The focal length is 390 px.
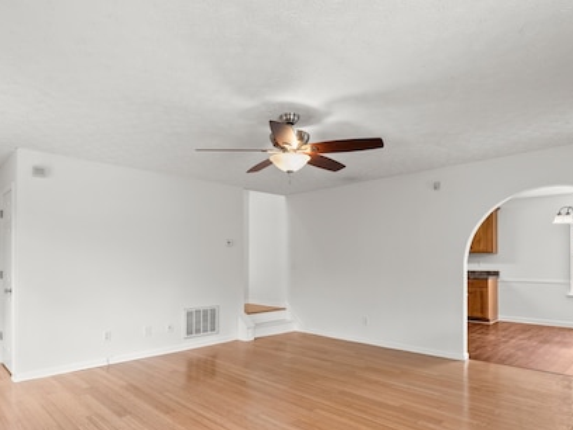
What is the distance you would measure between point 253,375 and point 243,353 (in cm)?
109

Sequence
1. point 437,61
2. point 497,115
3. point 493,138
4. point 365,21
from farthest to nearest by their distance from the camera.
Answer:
point 493,138
point 497,115
point 437,61
point 365,21

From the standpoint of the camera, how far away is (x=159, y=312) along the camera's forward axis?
5.49m

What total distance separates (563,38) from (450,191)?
316cm

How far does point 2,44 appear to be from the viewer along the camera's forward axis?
232cm

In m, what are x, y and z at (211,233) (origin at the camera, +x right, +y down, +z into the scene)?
(-1.18, 0.32, 6.20)

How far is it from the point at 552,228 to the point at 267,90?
23.9 ft

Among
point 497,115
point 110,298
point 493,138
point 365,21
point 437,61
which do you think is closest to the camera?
point 365,21

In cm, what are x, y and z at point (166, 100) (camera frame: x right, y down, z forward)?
(-93, -88, 315)

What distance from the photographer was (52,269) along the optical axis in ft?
15.1

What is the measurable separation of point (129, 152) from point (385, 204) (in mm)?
3635

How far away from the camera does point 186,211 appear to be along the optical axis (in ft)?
19.4

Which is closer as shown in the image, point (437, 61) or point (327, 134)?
point (437, 61)

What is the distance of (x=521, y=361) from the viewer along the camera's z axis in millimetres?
4907

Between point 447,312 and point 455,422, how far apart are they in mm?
2292

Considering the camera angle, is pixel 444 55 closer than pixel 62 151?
Yes

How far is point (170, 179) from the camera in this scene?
5753 millimetres

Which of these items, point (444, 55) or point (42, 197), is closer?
point (444, 55)

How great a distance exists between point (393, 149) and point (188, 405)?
341 centimetres

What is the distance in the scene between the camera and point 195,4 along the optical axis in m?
1.98

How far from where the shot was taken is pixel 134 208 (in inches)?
211

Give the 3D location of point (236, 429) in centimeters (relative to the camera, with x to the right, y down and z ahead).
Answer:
(-39, 169, 298)

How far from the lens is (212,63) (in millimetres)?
2563
